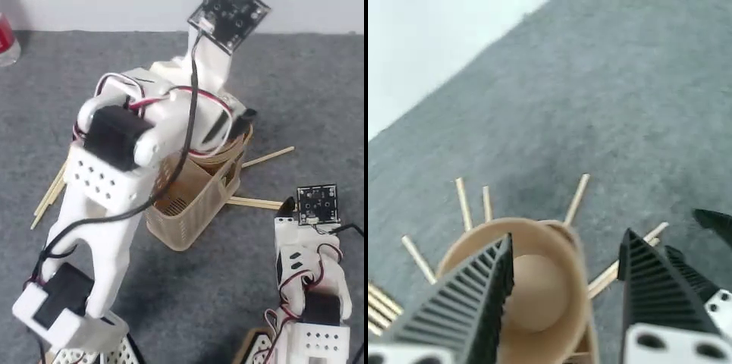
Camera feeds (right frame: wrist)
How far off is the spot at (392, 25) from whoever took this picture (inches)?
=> 14.2
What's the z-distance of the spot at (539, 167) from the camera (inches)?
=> 14.8
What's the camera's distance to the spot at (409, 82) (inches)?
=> 16.6
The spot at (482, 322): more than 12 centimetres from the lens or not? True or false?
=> false
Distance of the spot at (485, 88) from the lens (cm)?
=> 41.6
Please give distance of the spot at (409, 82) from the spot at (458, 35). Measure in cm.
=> 8.4
